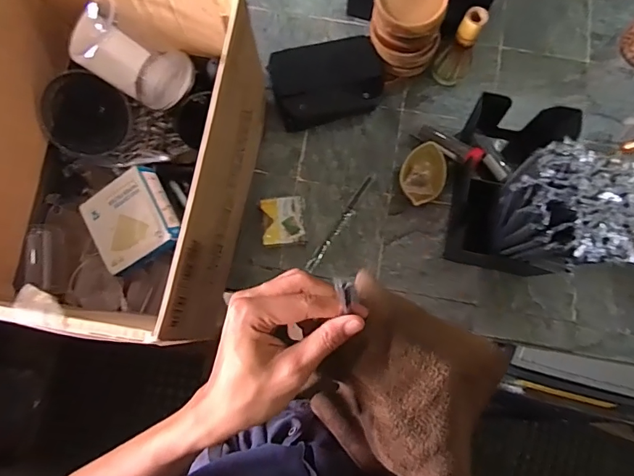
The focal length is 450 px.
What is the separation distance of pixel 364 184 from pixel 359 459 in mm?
395

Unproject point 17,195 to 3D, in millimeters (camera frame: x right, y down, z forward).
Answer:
(-380, -54, 566)

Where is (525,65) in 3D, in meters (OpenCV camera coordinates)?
(0.363, -0.302, 0.778)

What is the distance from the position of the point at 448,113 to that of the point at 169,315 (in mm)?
555

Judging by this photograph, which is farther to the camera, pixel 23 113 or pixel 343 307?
pixel 23 113

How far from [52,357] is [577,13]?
184.0cm

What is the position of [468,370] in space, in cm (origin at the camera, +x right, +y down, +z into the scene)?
(12.2, 10.7, 35.8)

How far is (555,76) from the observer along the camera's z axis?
77.1 cm

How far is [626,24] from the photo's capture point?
2.549 feet

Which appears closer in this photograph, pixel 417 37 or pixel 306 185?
pixel 417 37

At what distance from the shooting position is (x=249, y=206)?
2.304ft

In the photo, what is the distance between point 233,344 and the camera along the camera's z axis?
31.7 centimetres

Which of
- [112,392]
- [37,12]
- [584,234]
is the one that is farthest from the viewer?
[112,392]

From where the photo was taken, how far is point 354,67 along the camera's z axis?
0.72 meters

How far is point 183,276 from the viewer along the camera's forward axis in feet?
1.50

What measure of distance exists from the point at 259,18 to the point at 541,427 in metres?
1.55

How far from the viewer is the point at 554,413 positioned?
1513 mm

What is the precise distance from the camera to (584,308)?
680mm

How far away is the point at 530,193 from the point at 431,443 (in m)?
0.30

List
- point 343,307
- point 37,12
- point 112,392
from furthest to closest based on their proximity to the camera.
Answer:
1. point 112,392
2. point 37,12
3. point 343,307

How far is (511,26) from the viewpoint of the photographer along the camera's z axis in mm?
788

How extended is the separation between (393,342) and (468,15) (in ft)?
1.69

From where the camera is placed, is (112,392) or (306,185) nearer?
(306,185)
